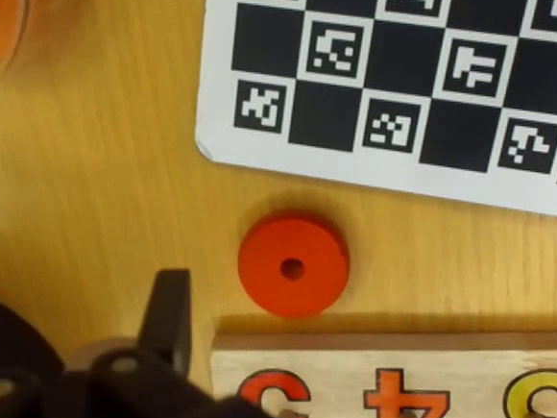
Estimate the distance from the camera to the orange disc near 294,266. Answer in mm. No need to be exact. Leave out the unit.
233
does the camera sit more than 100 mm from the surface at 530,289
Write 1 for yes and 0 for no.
1
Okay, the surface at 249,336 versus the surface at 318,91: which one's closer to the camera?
surface at 318,91
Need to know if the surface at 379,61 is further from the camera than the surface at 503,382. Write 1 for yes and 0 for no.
0
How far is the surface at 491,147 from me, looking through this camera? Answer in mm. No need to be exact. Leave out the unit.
209
